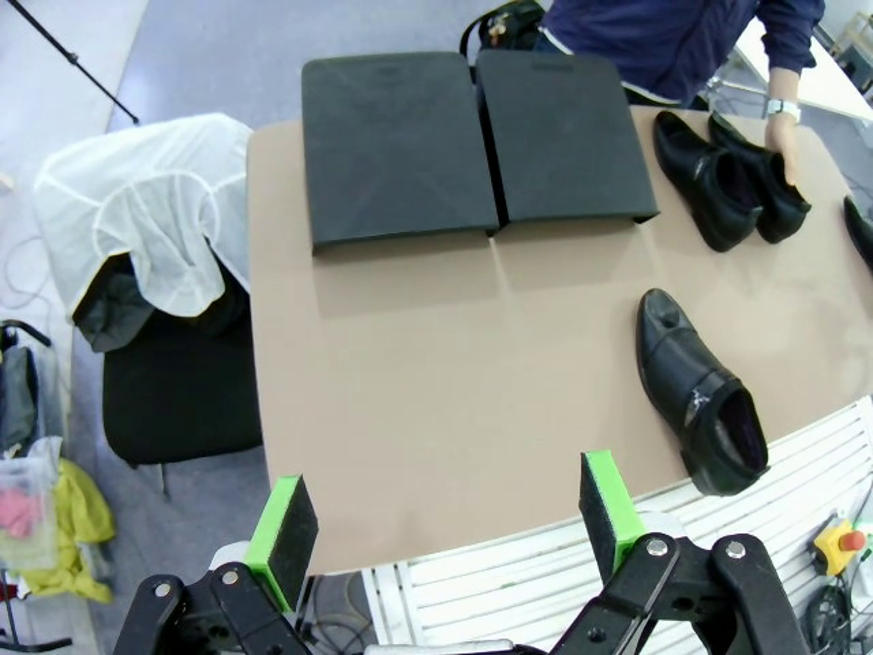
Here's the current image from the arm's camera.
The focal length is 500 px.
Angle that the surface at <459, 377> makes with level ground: 0°
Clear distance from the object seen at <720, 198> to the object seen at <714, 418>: 15.1cm
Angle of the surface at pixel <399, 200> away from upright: 76°
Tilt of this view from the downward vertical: 22°
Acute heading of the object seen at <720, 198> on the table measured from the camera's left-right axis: 71°
